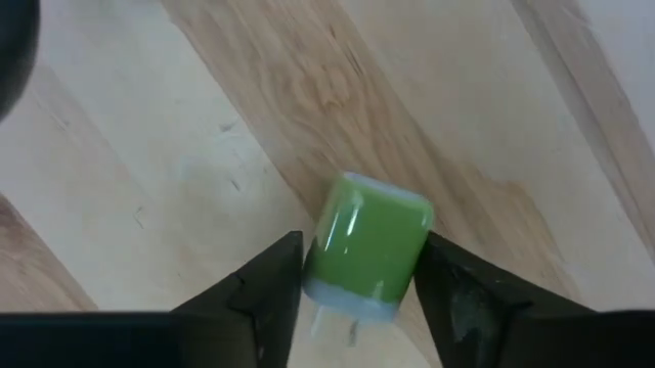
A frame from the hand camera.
Work out how far the green charger cube seen at column 370, row 237 is from the camera's viewpoint. Maybe 9.0 centimetres.
Is it more than 7 centimetres from the camera to the spot at column 331, row 336? Yep
Estimate the true distance between the spot at column 39, row 121 and the green charger cube seen at column 370, row 237. Just about 11.8 centimetres.
